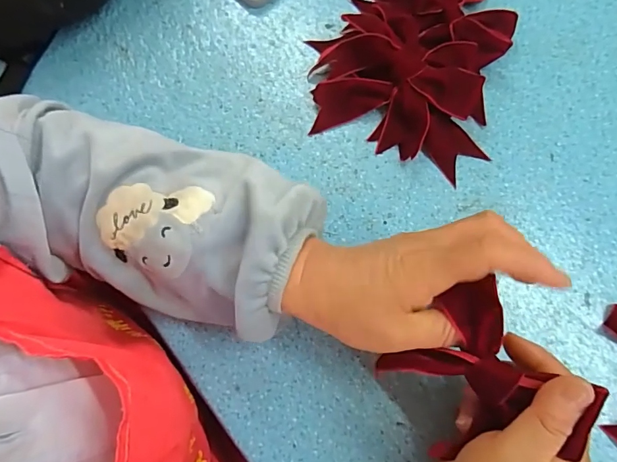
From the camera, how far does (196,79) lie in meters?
0.390

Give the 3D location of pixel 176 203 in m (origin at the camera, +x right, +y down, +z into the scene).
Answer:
(-0.078, -0.017, 0.271)

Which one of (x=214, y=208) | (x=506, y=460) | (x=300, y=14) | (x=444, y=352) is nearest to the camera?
(x=506, y=460)

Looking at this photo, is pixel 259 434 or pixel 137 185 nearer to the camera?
pixel 137 185

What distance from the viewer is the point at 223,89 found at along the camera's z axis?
38.4 centimetres

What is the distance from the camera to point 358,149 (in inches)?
14.09

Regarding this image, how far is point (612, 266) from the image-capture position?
0.312 m

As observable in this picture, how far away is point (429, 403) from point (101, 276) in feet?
0.764

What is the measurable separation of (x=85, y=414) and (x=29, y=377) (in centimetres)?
3.3

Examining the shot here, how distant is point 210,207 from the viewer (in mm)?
270

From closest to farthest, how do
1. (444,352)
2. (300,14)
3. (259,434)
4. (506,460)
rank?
(506,460) < (444,352) < (259,434) < (300,14)

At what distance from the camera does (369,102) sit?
1.168 ft

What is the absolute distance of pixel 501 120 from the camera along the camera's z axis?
1.158ft

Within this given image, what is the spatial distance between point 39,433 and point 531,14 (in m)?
0.463

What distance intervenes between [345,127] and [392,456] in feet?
0.823

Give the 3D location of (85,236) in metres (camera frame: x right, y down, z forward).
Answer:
(-0.133, 0.003, 0.277)

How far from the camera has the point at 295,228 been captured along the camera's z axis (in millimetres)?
270

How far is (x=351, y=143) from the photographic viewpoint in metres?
0.360

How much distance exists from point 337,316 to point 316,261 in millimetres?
35

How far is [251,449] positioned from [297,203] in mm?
172

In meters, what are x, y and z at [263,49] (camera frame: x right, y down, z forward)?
(-0.039, -0.161, 0.391)

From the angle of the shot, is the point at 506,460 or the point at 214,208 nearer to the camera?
the point at 506,460

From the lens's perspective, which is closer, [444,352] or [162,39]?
[444,352]
